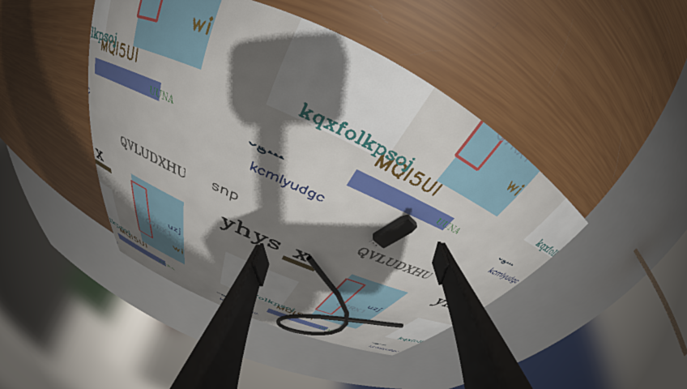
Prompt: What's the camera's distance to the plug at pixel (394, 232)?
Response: 19.6 cm

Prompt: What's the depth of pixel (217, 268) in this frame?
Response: 27.2 cm

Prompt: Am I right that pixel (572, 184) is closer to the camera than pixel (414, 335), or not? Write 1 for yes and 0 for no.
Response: 1

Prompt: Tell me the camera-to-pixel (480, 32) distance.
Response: 11.1 cm

